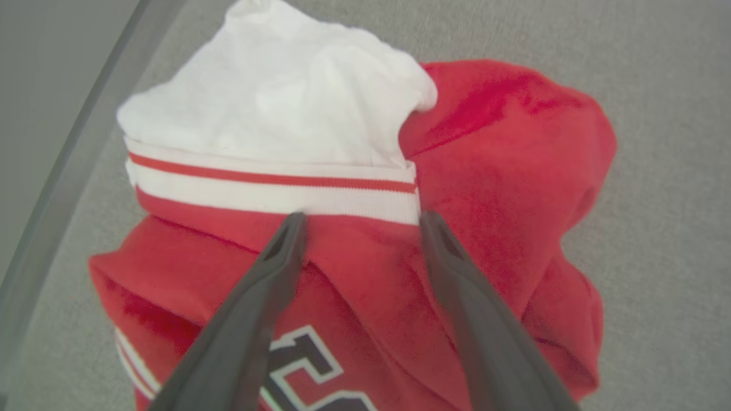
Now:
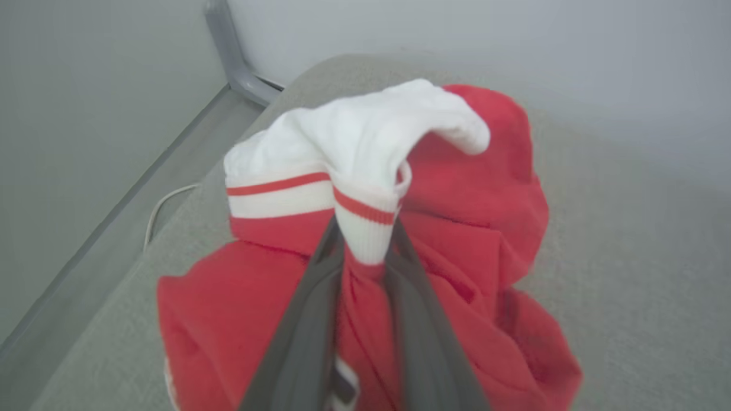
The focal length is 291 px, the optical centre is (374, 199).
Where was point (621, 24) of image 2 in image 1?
out of view
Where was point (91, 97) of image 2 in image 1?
out of view
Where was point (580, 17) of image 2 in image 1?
out of view
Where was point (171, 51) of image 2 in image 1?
out of view
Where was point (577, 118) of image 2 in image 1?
out of view
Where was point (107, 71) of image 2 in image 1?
out of view
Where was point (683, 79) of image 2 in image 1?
out of view
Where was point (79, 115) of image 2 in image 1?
out of view
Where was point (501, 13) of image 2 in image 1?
out of view
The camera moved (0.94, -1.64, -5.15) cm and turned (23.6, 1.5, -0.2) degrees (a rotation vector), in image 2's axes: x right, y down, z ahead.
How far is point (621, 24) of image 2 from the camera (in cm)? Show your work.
Match in image 1: out of view, so can't triangulate
Estimated depth ≈ 31.2 cm
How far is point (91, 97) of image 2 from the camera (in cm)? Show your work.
Match in image 1: out of view, so can't triangulate
Estimated depth ≈ 40.3 cm
